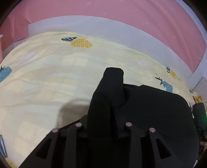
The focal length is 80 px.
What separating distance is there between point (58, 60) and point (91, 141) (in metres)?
0.262

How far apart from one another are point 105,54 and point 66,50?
0.167 meters

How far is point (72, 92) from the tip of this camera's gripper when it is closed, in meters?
0.084

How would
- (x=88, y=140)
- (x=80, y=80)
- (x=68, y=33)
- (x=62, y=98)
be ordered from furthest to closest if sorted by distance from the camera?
(x=68, y=33) → (x=80, y=80) → (x=62, y=98) → (x=88, y=140)

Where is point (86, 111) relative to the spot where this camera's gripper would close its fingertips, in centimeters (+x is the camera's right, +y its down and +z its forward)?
(-3.2, 1.2, 2.3)

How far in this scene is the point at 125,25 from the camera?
0.334 m

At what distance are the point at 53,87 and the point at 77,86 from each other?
0.201ft

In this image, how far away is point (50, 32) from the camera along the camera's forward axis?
0.342 m

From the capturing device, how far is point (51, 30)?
34.9 centimetres

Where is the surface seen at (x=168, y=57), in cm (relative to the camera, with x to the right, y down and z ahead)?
(49.0, -22.7, 41.5)

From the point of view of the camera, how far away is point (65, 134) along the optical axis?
2.50 inches

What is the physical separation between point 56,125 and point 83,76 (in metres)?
0.143

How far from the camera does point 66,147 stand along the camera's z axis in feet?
0.146

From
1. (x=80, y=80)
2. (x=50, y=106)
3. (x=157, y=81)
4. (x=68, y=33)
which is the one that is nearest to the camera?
(x=50, y=106)

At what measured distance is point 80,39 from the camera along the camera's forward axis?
36.1 centimetres

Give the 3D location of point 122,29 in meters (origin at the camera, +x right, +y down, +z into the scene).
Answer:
(0.113, -0.336, 0.355)

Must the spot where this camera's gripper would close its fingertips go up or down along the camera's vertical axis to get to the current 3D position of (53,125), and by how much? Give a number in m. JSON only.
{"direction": "down", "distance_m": 0.034}

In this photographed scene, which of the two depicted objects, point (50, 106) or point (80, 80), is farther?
point (80, 80)

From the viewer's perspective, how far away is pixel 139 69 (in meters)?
0.322

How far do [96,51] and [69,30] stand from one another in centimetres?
28.1

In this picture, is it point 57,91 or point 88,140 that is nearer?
point 88,140

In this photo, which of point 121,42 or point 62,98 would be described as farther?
point 121,42

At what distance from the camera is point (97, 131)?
73 millimetres

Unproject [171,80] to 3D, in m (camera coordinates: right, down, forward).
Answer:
(0.454, -0.050, 0.384)

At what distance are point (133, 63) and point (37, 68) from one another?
393 mm

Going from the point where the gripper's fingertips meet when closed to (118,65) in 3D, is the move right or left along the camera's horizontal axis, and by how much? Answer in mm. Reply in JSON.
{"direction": "right", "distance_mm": 61}

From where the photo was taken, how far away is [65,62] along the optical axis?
0.232 meters
